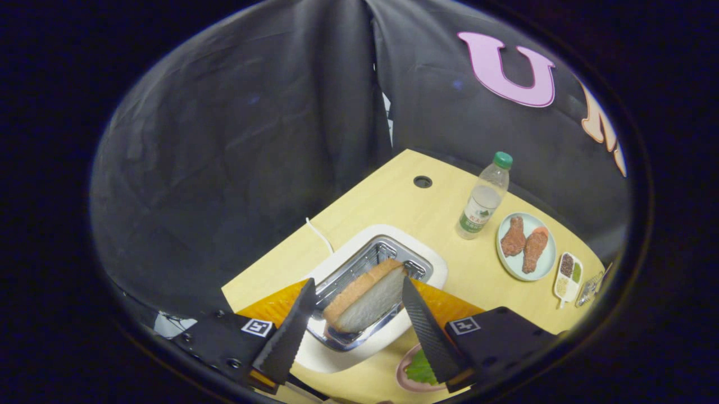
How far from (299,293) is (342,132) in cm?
63.5

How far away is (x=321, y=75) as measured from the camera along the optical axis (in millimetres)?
404

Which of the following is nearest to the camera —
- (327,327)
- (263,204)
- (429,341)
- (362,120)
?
(429,341)

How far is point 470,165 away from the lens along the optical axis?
582mm

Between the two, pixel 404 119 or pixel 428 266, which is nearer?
pixel 428 266

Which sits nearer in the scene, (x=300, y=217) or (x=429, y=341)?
(x=429, y=341)

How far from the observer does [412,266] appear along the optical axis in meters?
0.193

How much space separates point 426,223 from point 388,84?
58.8 centimetres

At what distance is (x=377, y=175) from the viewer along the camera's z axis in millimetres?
567

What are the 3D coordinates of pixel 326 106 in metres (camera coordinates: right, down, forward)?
(-0.126, -0.384, 0.504)

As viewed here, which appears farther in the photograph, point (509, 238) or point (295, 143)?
point (295, 143)

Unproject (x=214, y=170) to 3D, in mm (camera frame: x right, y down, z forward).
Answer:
(-412, -123, 368)

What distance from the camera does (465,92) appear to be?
0.385m

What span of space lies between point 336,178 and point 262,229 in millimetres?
370

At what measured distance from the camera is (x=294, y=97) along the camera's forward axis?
1.318 feet

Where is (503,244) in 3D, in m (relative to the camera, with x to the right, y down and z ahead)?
(0.314, 0.092, 0.324)

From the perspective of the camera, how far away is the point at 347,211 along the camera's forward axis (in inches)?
18.77

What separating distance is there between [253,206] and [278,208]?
3.67 inches

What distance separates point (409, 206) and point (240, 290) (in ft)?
1.608

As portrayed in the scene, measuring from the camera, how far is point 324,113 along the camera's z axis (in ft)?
1.701

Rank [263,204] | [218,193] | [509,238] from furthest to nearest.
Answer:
[263,204] > [218,193] > [509,238]

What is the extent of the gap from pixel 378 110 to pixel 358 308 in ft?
2.439

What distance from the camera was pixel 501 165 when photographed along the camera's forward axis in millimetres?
222
